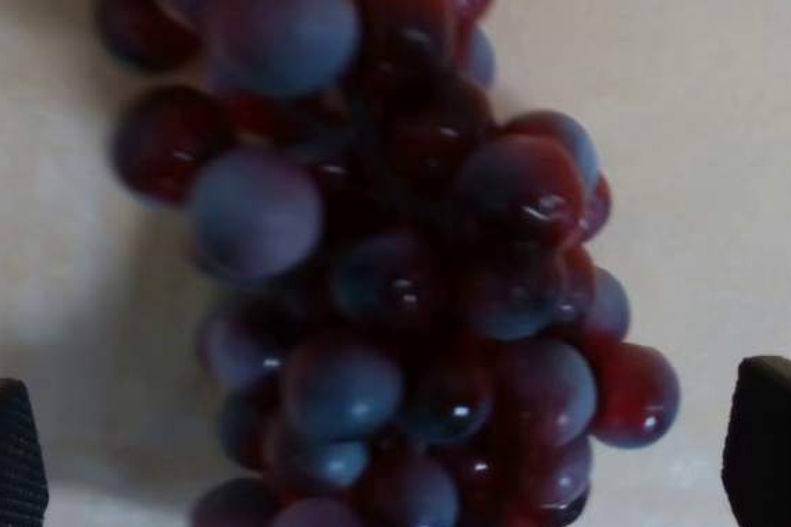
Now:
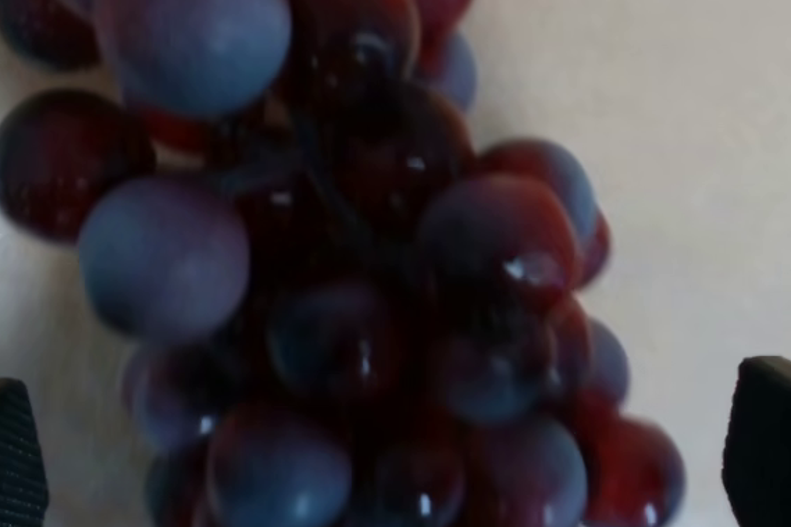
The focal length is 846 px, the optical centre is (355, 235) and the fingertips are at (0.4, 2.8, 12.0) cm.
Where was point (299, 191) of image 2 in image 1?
[351, 164]
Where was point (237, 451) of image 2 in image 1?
[307, 369]
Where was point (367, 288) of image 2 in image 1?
[411, 235]
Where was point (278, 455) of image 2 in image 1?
[342, 369]
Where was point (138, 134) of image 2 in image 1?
[227, 119]
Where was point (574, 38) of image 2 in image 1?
[579, 30]
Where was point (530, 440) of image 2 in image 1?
[547, 357]
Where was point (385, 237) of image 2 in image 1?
[423, 196]
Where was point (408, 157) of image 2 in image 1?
[441, 128]
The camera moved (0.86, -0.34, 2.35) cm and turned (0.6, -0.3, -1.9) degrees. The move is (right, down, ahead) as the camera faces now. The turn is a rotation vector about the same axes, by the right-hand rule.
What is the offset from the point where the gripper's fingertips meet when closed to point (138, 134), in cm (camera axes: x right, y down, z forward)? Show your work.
In image 1: (227, 119)
Lens distortion: small
Without the rotation = (227, 119) rotated by (-0.6, 0.3, 1.9) degrees = (235, 124)
Disparity in x = 235 − 138 = 97 px
Pixels from centre = 235 − 355 = -120 px
Depth = (focal length × move right − pixels from centre × move ahead) ÷ disparity = (846 × 0.86 − (-120) × 2.35) ÷ 97 = (727.56 − (-282)) ÷ 97 = 1009.56 ÷ 97 = 10.4 cm
Right of the camera = (x − centre x) × depth ÷ focal length = (138 − 355) × 10.4 ÷ 846 = -2.7 cm
Down from the camera = (y − centre y) × depth ÷ focal length = (134 − 235) × 10.4 ÷ 846 = -1.2 cm
Offset = (right, down, depth) − fingertips = (-2.7, -1.2, 10.4) − (0.4, 2.8, 12.0) = (-3.1, -4.0, -1.6) cm
Would closing now pinch that exact spot? no
